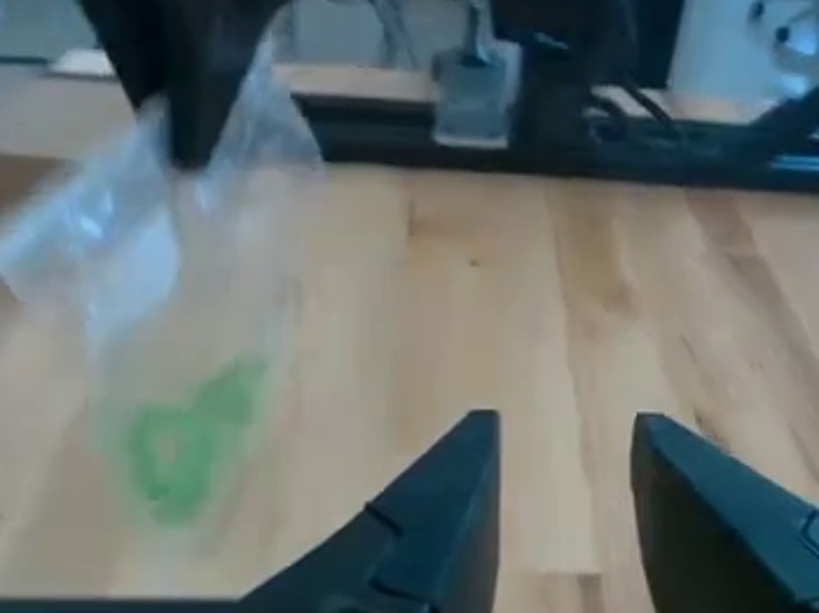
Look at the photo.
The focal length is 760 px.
The bag located at [134, 216] sits 16 centimeters from the gripper's fingertips.
